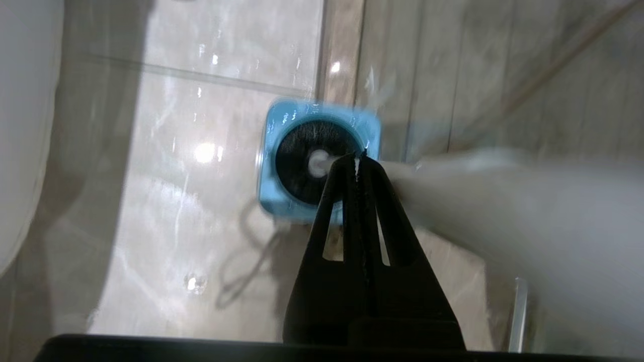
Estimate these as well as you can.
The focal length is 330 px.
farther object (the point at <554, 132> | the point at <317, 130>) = the point at <554, 132>
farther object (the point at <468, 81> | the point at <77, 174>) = the point at <468, 81>
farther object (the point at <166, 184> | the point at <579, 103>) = the point at <579, 103>
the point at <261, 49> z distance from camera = 43 centimetres
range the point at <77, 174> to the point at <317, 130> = 31 centimetres
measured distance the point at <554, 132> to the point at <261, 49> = 49 centimetres
